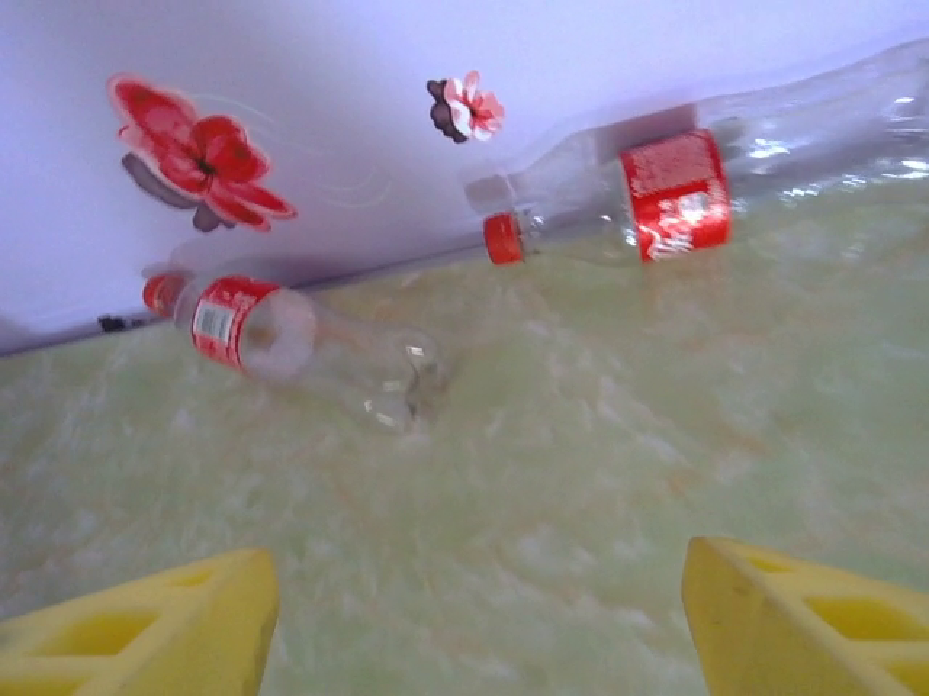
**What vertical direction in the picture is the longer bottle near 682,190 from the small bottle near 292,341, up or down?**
up

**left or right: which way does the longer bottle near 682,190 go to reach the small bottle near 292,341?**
left

